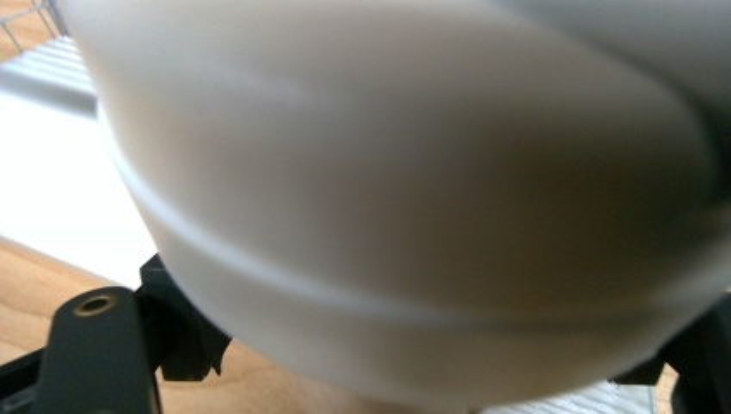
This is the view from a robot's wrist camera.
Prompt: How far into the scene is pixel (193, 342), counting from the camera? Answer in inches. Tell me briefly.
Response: Pixel (193, 342) has a depth from the camera of 2.9in.

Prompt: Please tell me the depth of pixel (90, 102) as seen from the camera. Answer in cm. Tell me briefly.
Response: The range from the camera to pixel (90, 102) is 22.1cm.

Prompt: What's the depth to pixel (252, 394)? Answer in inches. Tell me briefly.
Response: From the viewpoint of this photo, pixel (252, 394) is 5.2in away.

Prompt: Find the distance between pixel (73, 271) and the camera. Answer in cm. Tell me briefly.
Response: The camera sees pixel (73, 271) at a depth of 16.3cm.

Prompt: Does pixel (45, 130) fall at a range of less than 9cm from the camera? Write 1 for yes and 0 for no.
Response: 0

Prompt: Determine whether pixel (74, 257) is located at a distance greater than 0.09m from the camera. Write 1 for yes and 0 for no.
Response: 1

